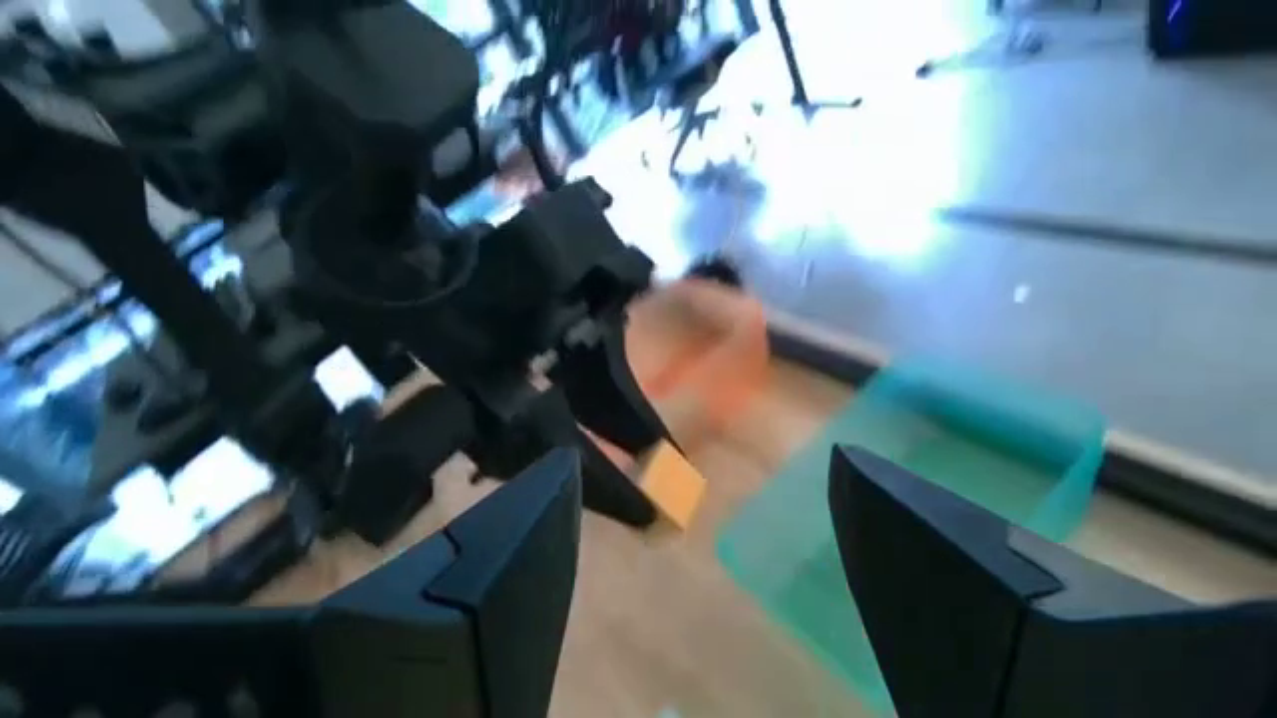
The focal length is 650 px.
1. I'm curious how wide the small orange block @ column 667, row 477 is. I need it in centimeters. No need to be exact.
Around 3 cm.
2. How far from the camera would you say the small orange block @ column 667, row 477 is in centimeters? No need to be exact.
Around 29 cm.
